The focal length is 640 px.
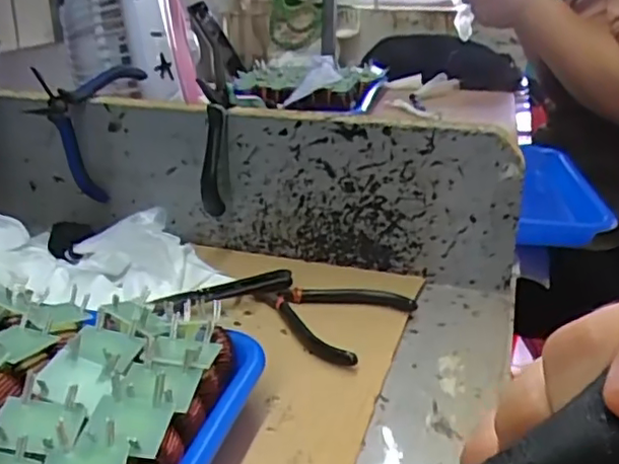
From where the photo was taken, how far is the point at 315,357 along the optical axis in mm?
399

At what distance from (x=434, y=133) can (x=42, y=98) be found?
0.331 m

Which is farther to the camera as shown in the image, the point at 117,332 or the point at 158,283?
the point at 158,283

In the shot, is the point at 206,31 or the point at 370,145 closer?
the point at 370,145

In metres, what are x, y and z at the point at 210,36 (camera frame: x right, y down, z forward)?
(-0.183, -0.361, 1.176)

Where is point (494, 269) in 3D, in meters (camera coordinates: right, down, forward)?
(0.138, 0.028, 0.474)

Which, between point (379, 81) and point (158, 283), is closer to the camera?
point (158, 283)

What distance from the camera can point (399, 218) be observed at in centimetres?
47.9

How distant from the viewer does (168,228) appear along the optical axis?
0.549m

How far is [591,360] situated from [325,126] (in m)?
0.364

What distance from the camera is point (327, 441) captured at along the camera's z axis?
1.087 ft

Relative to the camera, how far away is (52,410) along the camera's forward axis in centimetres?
28.8

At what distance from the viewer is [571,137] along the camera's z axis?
30.77 inches

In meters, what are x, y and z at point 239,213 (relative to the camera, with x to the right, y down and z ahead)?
(-0.057, -0.015, 0.523)

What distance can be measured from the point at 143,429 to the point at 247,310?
178mm

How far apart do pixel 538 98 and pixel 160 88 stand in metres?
0.710

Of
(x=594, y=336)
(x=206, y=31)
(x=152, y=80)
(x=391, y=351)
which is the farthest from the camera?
(x=206, y=31)

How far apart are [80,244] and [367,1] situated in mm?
2456

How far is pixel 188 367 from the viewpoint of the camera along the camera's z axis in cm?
31.4

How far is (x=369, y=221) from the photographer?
19.26 inches

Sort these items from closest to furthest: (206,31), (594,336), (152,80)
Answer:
(594,336) < (152,80) < (206,31)

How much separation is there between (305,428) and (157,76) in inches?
17.06

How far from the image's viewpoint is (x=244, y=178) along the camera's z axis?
508 millimetres
